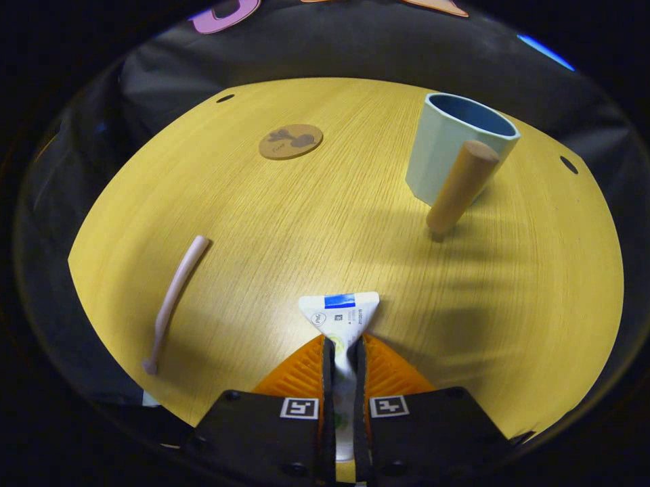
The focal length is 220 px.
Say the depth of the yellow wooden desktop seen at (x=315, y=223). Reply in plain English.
Seen from the camera, the yellow wooden desktop seen at (x=315, y=223) lies at a depth of 19.1 cm.
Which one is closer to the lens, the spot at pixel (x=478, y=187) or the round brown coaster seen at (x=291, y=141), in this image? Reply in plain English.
When the spot at pixel (x=478, y=187) and the round brown coaster seen at (x=291, y=141) are compared by distance to the camera, the closer is the spot at pixel (x=478, y=187).
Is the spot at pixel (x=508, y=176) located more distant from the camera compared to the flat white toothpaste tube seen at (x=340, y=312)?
Yes
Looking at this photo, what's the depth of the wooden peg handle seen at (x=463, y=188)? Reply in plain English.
Seen from the camera, the wooden peg handle seen at (x=463, y=188) lies at a depth of 10.3 cm.
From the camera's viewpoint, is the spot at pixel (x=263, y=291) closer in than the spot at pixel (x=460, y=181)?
No
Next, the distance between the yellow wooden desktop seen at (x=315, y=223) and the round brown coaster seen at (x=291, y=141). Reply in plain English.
distance from the yellow wooden desktop seen at (x=315, y=223) to the round brown coaster seen at (x=291, y=141) is roughly 15.1 cm
